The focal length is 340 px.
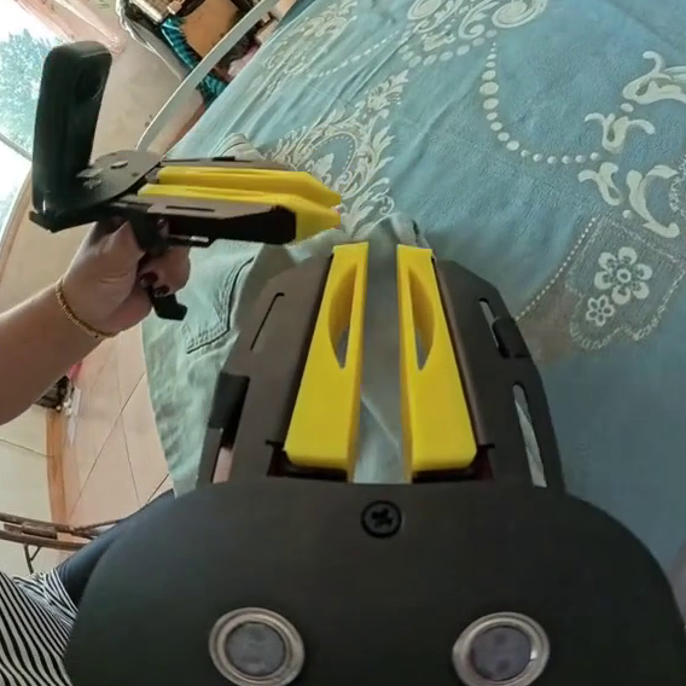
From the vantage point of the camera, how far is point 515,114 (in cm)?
22.1

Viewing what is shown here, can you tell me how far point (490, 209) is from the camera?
224mm

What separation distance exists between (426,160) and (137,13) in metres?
2.383

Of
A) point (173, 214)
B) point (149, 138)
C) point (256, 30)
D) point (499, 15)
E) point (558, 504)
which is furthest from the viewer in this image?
point (256, 30)

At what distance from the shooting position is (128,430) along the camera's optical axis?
1.782m

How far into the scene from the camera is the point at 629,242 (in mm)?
158

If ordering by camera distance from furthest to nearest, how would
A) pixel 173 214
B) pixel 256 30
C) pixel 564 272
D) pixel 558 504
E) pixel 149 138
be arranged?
pixel 256 30 > pixel 149 138 > pixel 564 272 > pixel 173 214 > pixel 558 504

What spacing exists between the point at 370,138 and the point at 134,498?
2.021 meters

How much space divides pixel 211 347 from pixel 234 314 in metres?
0.058

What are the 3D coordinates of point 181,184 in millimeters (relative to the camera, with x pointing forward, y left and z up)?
(165, 93, 83)

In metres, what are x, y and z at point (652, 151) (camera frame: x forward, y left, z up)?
(0.147, -0.220, 0.122)

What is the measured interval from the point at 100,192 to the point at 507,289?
26.1 cm

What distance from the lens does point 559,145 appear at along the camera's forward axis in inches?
7.64

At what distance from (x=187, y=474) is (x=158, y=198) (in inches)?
10.69

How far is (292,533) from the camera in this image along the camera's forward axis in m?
0.052

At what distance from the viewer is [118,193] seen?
0.153 metres

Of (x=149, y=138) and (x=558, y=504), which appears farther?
(x=149, y=138)

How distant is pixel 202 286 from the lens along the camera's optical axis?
1.161 feet

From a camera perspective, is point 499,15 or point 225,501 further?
point 499,15

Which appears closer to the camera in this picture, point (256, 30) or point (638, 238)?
point (638, 238)

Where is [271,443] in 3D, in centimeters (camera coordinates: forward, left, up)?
(7.0, 1.5, -2.1)

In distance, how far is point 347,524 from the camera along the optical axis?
0.172 ft

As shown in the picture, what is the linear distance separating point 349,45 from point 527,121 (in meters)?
0.389
